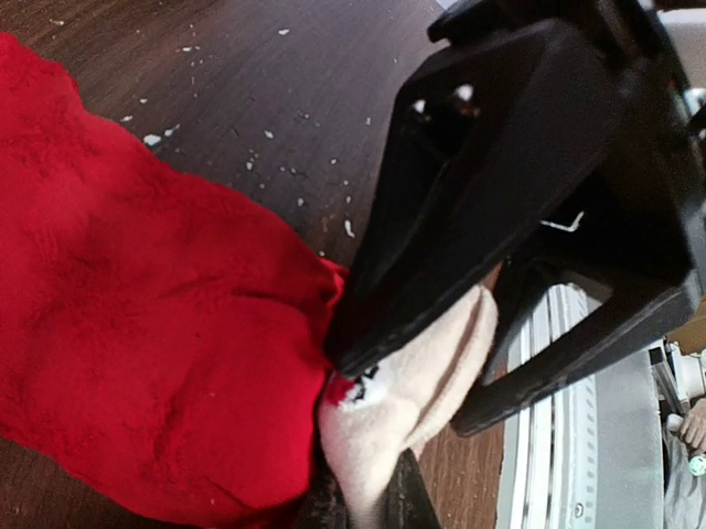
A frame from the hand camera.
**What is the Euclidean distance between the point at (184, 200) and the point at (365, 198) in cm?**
7.9 cm

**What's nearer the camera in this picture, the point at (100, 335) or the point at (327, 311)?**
the point at (100, 335)

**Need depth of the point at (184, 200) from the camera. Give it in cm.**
8.5 cm

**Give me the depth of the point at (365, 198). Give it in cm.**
14.8 cm

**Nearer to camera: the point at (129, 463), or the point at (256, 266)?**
the point at (129, 463)

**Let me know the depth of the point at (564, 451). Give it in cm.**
19.0 cm

